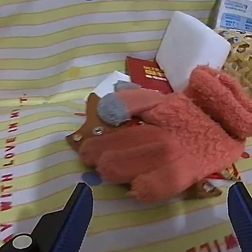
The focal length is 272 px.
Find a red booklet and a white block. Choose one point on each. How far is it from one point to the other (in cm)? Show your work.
Red booklet: at (148, 74), depth ≈ 30.1 cm
White block: at (192, 50), depth ≈ 26.0 cm
Difference in the image plane ≈ 4.8 cm
Depth difference = 30.1 - 26.0 = 4.1 cm
Distance = sqrt(difference in the image plane^2 + depth difference^2) = sqrt(4.8^2 + 4.1^2) = 6.3 cm
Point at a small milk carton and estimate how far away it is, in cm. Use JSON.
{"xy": [242, 10], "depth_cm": 30.6}
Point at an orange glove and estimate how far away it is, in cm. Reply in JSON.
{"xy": [178, 138], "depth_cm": 19.4}
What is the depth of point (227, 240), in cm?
15.3
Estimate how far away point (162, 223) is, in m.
0.161
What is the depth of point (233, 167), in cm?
20.7
